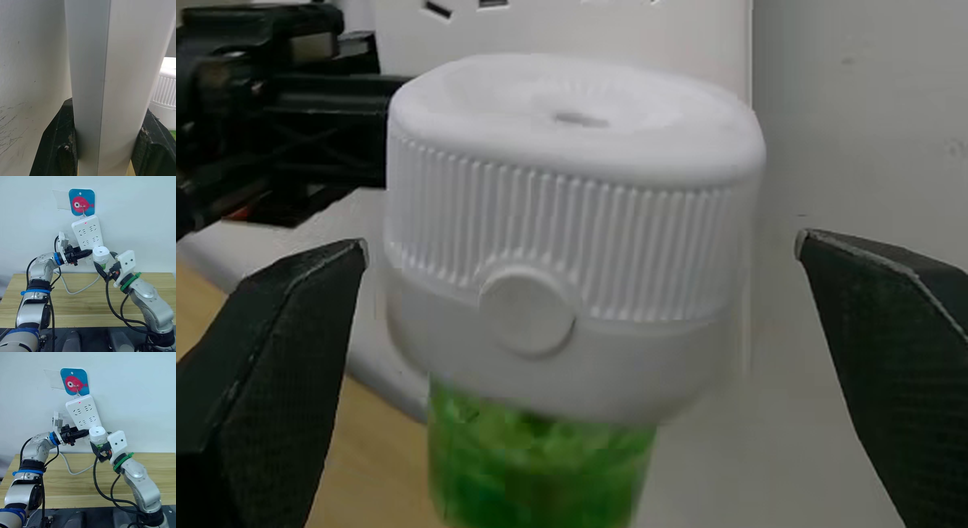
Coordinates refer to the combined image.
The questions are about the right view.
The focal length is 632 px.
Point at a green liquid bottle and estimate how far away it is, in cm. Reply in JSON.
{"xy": [531, 467], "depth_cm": 9.9}
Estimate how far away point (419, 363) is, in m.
0.102
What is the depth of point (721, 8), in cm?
14.7
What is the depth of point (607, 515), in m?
0.108
